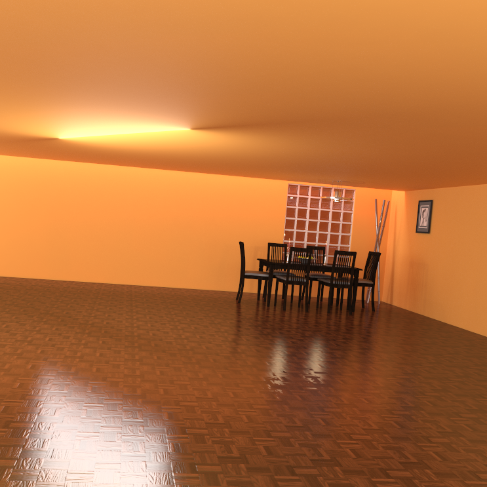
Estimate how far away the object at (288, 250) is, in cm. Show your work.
Edges: (290, 240), (286, 261)
Actual size ≈ 28.4 cm
Apparent size = √((290 - 286)² + (261 - 240)²) = 21 px
Focal length ≈ 580 px
Depth = focal length × actual size / apparent size = 580 × 28.4 / 21 = 784.4 cm
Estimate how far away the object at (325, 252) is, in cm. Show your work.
Edges: (326, 244), (325, 263)
Actual size ≈ 25.4 cm
Apparent size = √((326 - 325)² + (263 - 244)²) = 19 px
Depth = focal length × actual size / apparent size = 580 × 25.4 / 19 = 775.4 cm
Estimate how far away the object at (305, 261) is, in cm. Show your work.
Edges: (294, 260), (318, 261)
Actual size ≈ 31.3 cm
Apparent size = √((318 - 294)² + (261 - 260)²) = 24 px
Depth = focal length × actual size / apparent size = 580 × 31.3 / 24 = 756.4 cm
